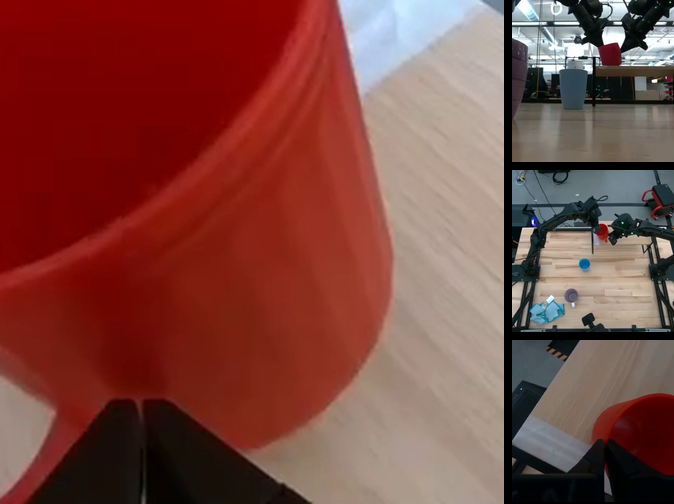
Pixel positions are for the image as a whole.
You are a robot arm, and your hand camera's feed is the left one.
Question: Tell me the distance from the viewpoint to pixel column 304, row 167. Measure in mm.
Answer: approx. 96 millimeters

Question: Distance from camera to pixel column 472, row 242 minus distance to pixel column 295, row 244: what is it? Measure in mm.
Answer: approx. 95 millimeters

Question: Which is further into the scene, pixel column 300, row 71 or pixel column 470, row 197?
Answer: pixel column 470, row 197

Question: Estimate the distance that separates pixel column 150, row 282 and pixel column 304, row 167. Measure in mm.
Answer: approx. 25 millimeters

Question: Which one's further back, pixel column 150, row 282 or pixel column 500, row 73?
Answer: pixel column 500, row 73

Question: how far between pixel column 470, row 197 and pixel column 500, row 73
Measure in mm.
Answer: approx. 42 millimeters

Question: need distance pixel column 300, row 71 to pixel column 472, row 242
Measure in mm.
Answer: approx. 121 millimeters

